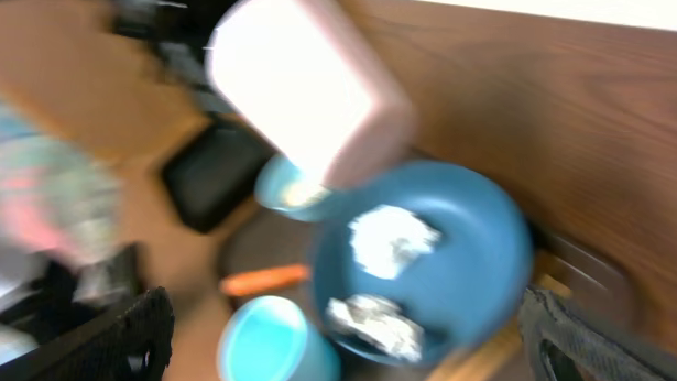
(1) I want to know how far pixel (222, 253) is from the camera. In millimeters, please. No need to be exact.
Solution: 519 mm
(2) How far does pixel (596, 326) lie from the point of view of this shot (millimeters)? No need to be exact.
Solution: 70 mm
(3) depth of pixel (123, 286)
In millimeters, please. No need to be exact.
Solution: 536 mm
(4) What's the z-distance of pixel (45, 334) from the camera (millimeters)? No need to be exact.
Solution: 387 mm
(5) Which is the more faraway one, pixel (609, 352) or pixel (598, 138)?
Solution: pixel (598, 138)
(6) Guess how far pixel (62, 309) is from the lens. In millimeters, please. No need to be exact.
Solution: 413 mm
(7) How far is it from pixel (62, 309) over to pixel (609, 352) (millimeters)? No need to be exact.
Solution: 521 mm
